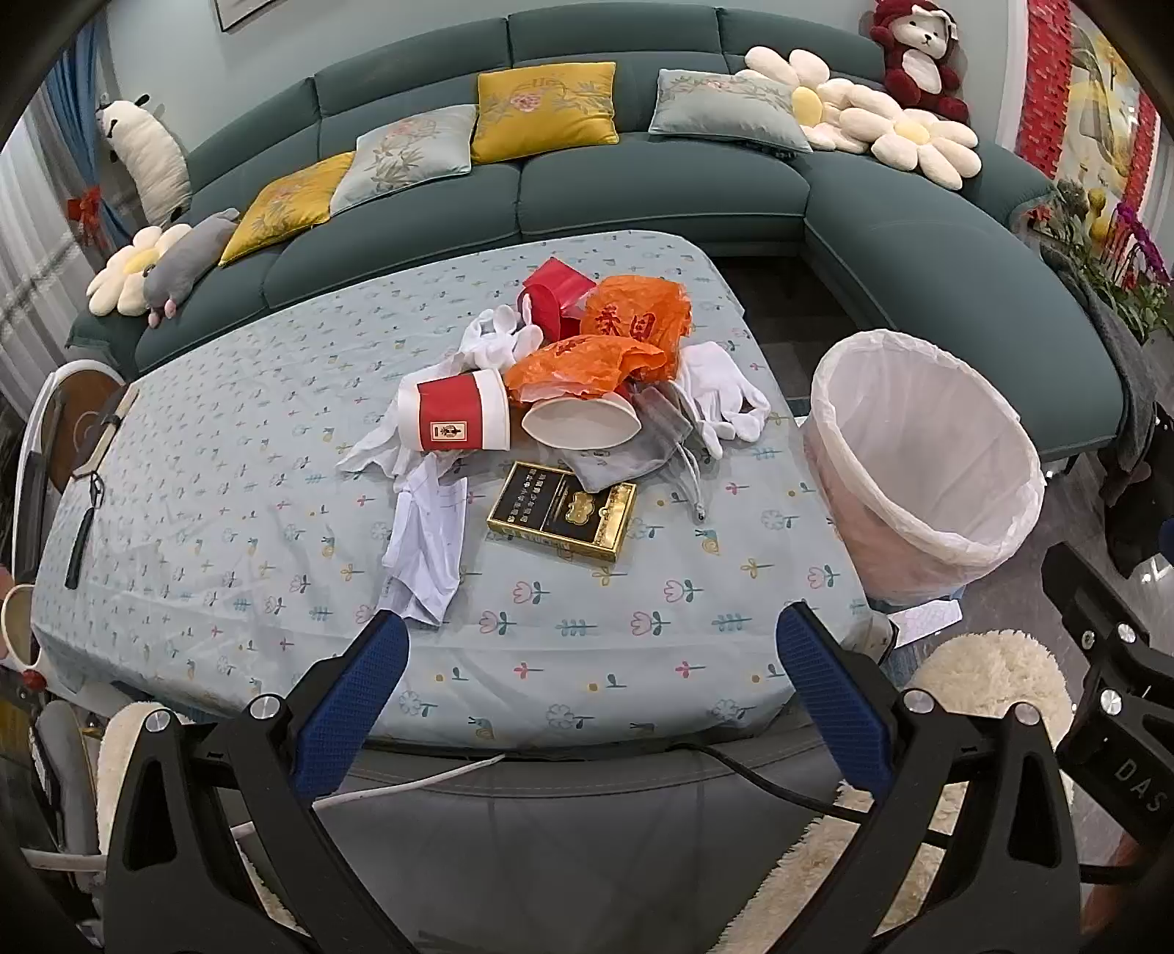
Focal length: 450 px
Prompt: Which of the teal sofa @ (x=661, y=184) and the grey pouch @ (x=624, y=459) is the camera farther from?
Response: teal sofa

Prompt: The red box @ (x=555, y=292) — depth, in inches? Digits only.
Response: 16.3

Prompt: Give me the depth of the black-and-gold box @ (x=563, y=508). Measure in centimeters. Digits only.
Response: 30.5

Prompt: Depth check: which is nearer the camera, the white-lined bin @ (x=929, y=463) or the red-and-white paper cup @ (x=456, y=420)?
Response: red-and-white paper cup

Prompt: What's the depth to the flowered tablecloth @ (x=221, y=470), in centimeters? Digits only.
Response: 38.7

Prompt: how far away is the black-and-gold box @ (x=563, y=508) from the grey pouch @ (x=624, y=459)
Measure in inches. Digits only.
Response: 2.4

